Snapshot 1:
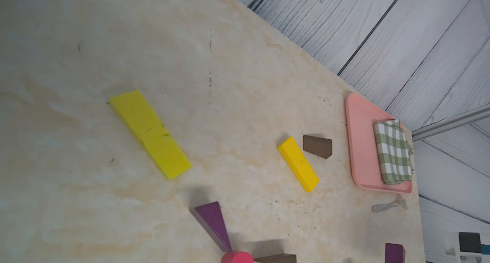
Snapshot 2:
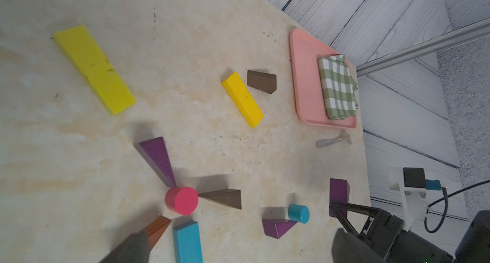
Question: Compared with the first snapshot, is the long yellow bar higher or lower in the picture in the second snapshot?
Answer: higher

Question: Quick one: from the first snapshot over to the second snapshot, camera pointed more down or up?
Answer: down

